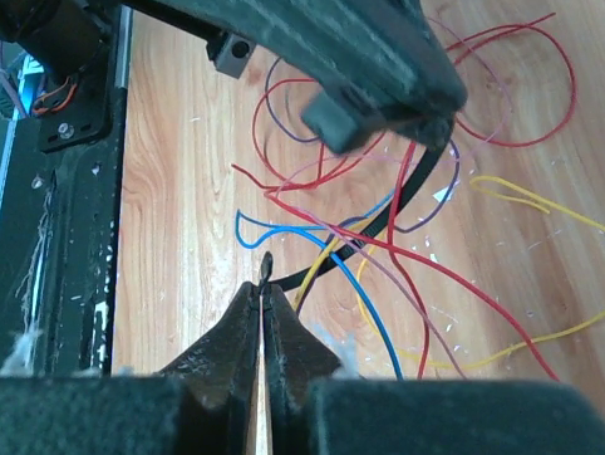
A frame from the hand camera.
The spot at (74,123) is more remote from the camera than the spot at (360,29) by 325mm.
The estimated depth of the spot at (358,244) from the camera is 294mm.
Relative to the camera, the spot at (11,243) is deeper than the spot at (170,278) by 59mm.
The segment joining the spot at (360,29) and the spot at (202,204) has a length of 270mm.
In camera coordinates, the spot at (202,204) has a depth of 341mm.
Seen from the camera, the spot at (594,83) lies at a depth of 295mm.
